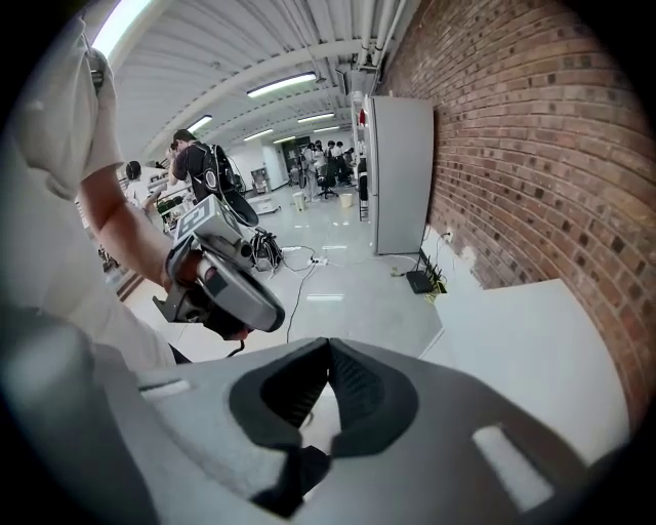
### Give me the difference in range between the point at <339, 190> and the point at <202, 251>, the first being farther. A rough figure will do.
About 14 ft.

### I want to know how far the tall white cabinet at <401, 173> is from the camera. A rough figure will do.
Around 4 ft.

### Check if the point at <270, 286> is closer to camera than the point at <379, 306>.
no

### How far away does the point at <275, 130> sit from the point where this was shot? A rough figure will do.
13 ft or so.

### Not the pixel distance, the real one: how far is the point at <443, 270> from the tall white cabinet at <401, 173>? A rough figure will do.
About 3 ft, straight-line.

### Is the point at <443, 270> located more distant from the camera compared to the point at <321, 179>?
no

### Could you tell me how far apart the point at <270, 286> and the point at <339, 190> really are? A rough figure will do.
My estimate is 13 ft.

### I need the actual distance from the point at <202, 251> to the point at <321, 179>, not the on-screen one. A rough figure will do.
Estimated: 16 ft.

